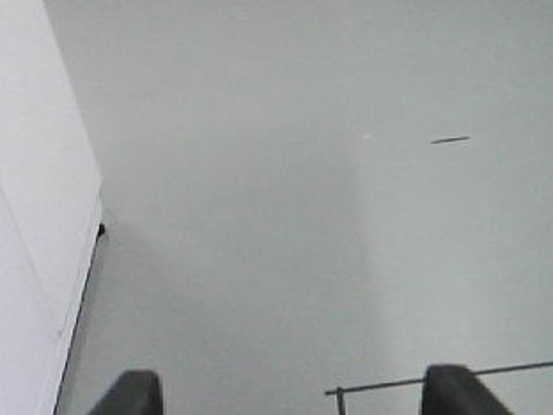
How far does the point at column 474, row 11 lie from the point of view of this shot? Give it in feet. Round it. 8
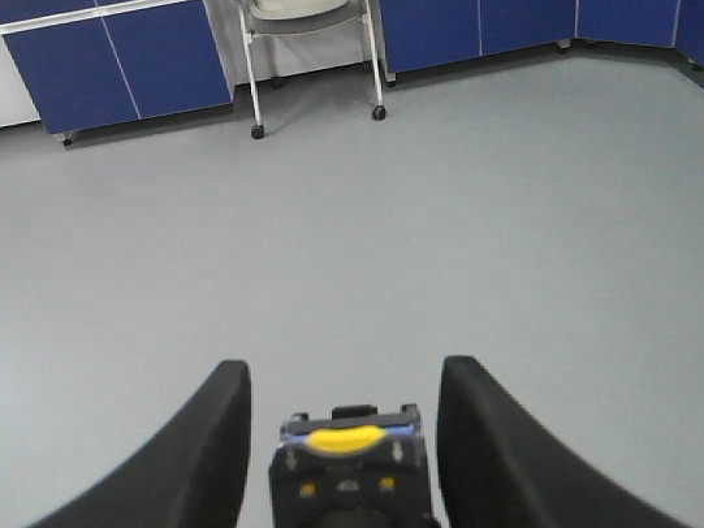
How far does the point at column 629, row 293 lie from the point of view of this shot? Give it in feet. Round it. 5
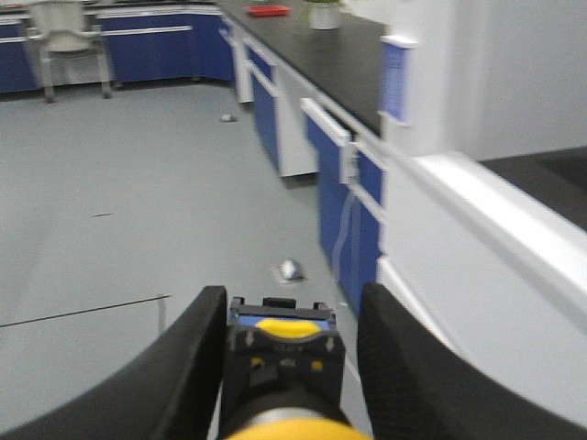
How far does the point at column 17, row 390 lie from the point of view of this shot? Give it in feet. Round it. 5
